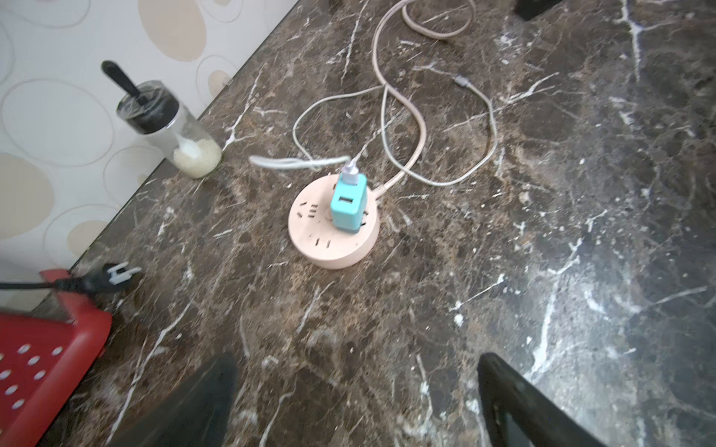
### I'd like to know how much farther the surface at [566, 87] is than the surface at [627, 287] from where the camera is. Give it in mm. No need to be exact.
The surface at [566, 87] is 104 millimeters farther back.

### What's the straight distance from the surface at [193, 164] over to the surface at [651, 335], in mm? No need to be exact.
About 527 millimeters.

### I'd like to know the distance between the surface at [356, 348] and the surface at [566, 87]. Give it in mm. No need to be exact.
Estimated: 400 millimeters.

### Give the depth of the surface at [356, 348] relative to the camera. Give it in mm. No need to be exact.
Roughly 241 millimeters.

